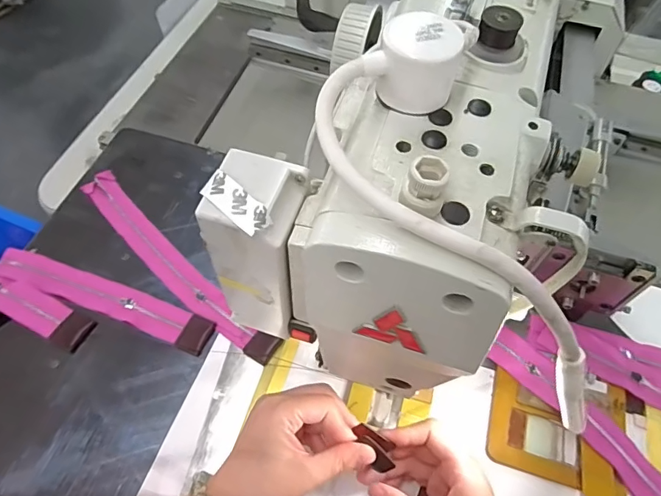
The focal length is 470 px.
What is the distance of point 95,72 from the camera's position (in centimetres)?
192.1

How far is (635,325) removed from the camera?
462mm

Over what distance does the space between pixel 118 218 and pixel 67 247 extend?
0.199 ft

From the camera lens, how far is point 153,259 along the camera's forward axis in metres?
0.49

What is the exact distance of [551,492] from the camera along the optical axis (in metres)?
0.39

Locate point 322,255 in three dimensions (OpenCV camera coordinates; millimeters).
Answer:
(-3, 3, 214)

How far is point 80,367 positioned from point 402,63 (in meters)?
0.39

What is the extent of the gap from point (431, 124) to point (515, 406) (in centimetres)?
29.2

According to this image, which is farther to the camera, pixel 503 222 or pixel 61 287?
pixel 61 287

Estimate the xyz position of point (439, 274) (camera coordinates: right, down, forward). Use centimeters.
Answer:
(4.6, 1.1, 19.9)

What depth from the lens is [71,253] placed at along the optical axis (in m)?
0.50

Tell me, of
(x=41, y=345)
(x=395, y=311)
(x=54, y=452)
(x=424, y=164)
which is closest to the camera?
(x=424, y=164)

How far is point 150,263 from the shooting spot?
49.0 cm

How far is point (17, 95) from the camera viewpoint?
1.74 meters

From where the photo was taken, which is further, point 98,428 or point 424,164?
point 98,428

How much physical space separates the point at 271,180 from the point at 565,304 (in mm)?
330

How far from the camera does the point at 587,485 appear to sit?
14.99 inches

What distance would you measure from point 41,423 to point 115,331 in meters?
0.10

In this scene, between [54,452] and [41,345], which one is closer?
[54,452]

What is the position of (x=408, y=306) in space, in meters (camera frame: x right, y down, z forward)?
(0.037, 0.028, 0.223)

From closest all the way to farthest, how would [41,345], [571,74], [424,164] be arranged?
[424,164] → [41,345] → [571,74]

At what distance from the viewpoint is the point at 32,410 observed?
408 mm
